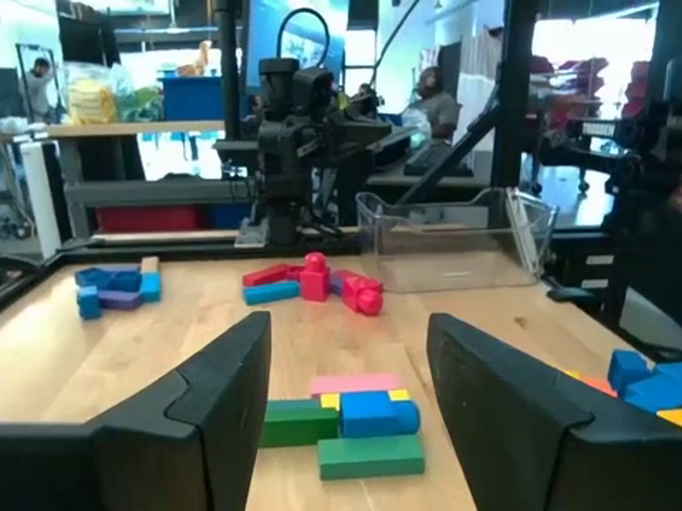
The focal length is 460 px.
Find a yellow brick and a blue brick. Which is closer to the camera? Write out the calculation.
Yellow brick: at (327, 398), depth ~ 38.0 cm
Blue brick: at (277, 291), depth ~ 59.6 cm
Depths: 38.0 < 59.6
Closer: yellow brick
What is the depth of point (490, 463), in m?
0.077
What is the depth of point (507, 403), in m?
0.071
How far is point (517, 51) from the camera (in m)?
0.743
